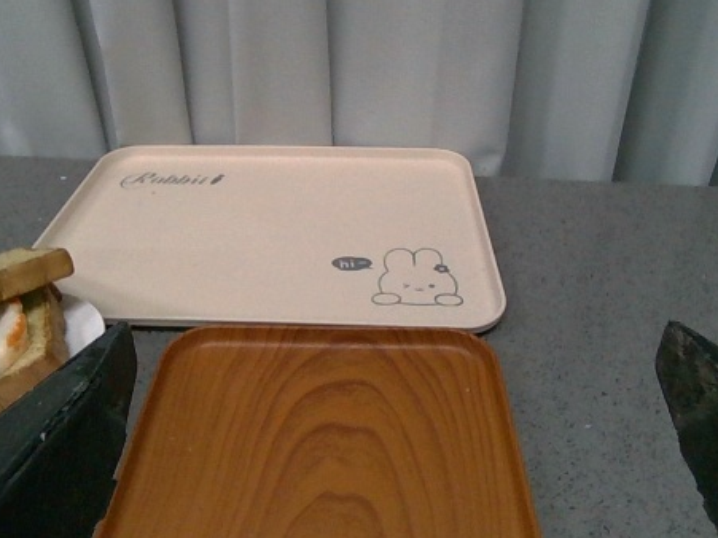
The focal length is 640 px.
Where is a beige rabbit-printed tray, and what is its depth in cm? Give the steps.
Position in the image: (180, 234)
Edges: (43, 232), (489, 240)
Size in the image = √((489 − 43)² + (240 − 232)²) = 446 px
Real size ≈ 37.9 cm
Distance from the camera = focal length × real size / size in the image = 640 × 37.9 / 446 = 54.4 cm
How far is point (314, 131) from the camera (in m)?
0.647
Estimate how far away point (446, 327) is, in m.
0.451
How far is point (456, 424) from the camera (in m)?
0.379
